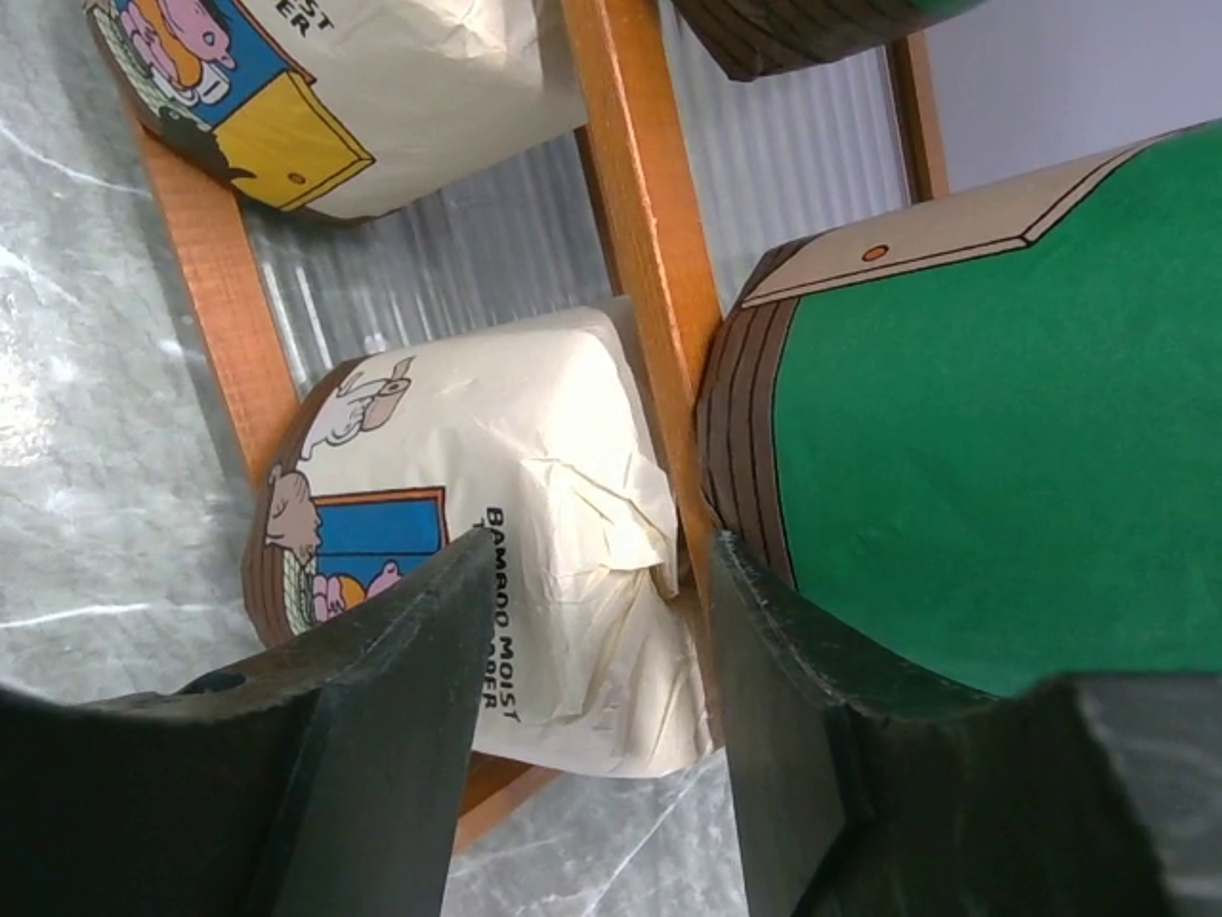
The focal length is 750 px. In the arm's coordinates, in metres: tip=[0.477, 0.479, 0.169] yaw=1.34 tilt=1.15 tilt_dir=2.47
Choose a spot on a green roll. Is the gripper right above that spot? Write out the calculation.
Green roll: at (961, 400)
Going straight down, the gripper lands at: (586, 547)
Gap right in the picture ≈ 0.011 m
Gap up in the picture ≈ 0.022 m
Picture right, in the arm's axes = (cos(yaw), sin(yaw)) = (cos(1.34), sin(1.34)) = (0.229, 0.973)
Picture up, in the arm's axes = (-sin(yaw), cos(yaw)) = (-0.973, 0.229)
Move = gap right · picture right + gap up · picture up = 0.011 · (0.229, 0.973) + 0.022 · (-0.973, 0.229) = (-0.019, 0.016) m
New position = tip + move = (0.477, 0.479) + (-0.019, 0.016) = (0.458, 0.495) m
Length of the move = √((-0.019)² + 0.016²) = 0.025 m
Lined up (within 0.02 m)? 0.025 ≥ 0.02, so no
